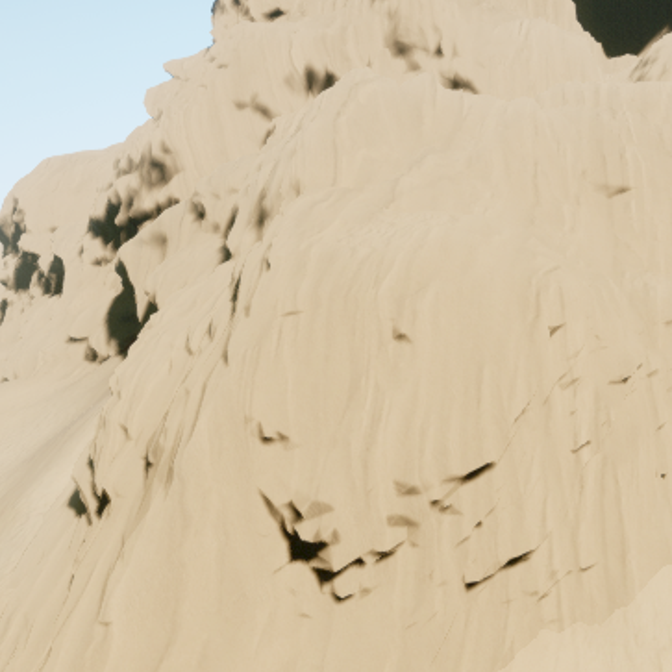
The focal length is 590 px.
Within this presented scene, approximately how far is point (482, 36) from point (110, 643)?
123 feet

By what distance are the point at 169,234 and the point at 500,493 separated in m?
24.9

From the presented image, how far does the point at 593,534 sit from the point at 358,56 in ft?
114

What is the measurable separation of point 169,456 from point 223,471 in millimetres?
1749

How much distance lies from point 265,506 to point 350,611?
3.18 metres

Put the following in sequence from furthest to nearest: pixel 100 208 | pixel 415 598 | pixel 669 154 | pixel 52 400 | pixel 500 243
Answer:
pixel 100 208 → pixel 52 400 → pixel 669 154 → pixel 500 243 → pixel 415 598

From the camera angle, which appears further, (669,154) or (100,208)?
(100,208)

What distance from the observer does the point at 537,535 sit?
46.0 ft

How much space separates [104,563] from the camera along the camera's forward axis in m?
15.6

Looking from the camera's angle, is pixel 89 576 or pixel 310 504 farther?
pixel 89 576

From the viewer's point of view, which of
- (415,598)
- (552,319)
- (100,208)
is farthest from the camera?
(100,208)

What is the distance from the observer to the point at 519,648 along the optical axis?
576 inches

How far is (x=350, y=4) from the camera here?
41718mm

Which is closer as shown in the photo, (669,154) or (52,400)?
(669,154)

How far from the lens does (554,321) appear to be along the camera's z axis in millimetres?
15254

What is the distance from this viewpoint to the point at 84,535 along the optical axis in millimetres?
19136

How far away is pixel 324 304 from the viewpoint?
601 inches

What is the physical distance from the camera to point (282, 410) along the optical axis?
48.3 feet

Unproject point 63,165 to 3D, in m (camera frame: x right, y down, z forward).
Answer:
(-27.66, -17.83, 65.30)

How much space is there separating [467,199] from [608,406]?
9.01m

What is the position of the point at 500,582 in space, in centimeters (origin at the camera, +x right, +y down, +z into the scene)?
(417, 612, 1453)

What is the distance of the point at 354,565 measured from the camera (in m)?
14.1

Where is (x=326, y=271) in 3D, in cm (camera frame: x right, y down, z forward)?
(-16, -176, 1591)
